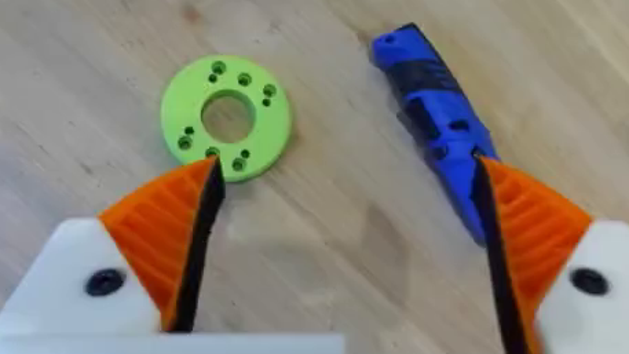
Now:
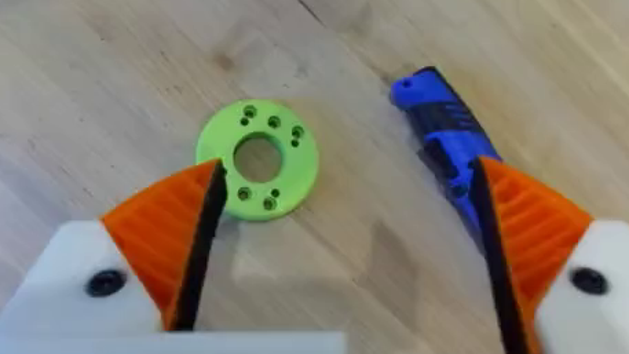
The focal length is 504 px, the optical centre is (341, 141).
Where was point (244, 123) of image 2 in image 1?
[212, 80]
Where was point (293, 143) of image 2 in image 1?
[265, 102]
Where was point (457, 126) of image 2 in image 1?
[438, 86]
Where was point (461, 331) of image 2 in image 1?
[433, 294]
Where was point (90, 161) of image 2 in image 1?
[46, 117]
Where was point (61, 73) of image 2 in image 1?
[12, 22]
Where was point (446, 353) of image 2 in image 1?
[418, 316]
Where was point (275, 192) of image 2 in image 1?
[245, 152]
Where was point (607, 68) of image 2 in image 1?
[589, 32]
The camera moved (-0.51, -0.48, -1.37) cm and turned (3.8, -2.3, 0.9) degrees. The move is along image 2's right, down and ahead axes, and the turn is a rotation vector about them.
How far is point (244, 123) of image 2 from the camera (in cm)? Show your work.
Match in image 1: (212, 80)
Lens distortion: small
With the camera's turn undone = (212, 80) rotated by (-3.8, 2.3, -0.9) degrees = (233, 116)
Parallax in x = 233 - 244 = -11 px
Pixels from centre = 233 - 341 = -108 px
Depth = (focal length × move right - pixels from centre × move ahead) / parallax = (504 × (-0.51) - (-108) × (-1.37)) / (-11) = (-257.04 - 147.96) / (-11) = -405 / (-11) = 36.8 cm
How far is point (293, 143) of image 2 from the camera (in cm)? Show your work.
Match in image 1: (265, 102)
Lens distortion: small
With the camera's turn undone = (265, 102) rotated by (-3.8, 2.3, -0.9) degrees = (285, 137)
Parallax in x = 285 - 293 = -8 px, too small to triangulate
Depth by eye ≈ 38.1 cm
